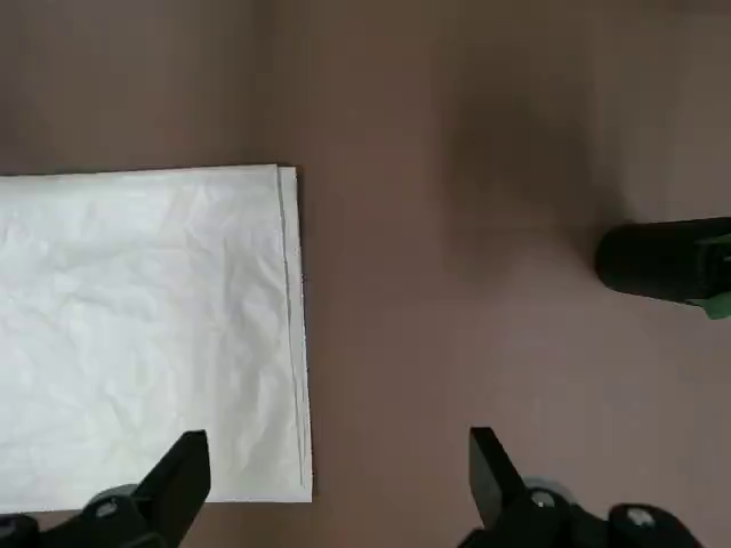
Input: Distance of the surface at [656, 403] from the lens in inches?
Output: approx. 24.4 inches
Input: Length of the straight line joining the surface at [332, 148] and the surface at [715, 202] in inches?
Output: approx. 20.8 inches
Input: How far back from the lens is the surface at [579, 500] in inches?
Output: approx. 24.8 inches
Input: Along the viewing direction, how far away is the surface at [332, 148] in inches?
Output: approx. 23.3 inches
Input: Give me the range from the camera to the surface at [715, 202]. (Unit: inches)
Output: approx. 23.7 inches
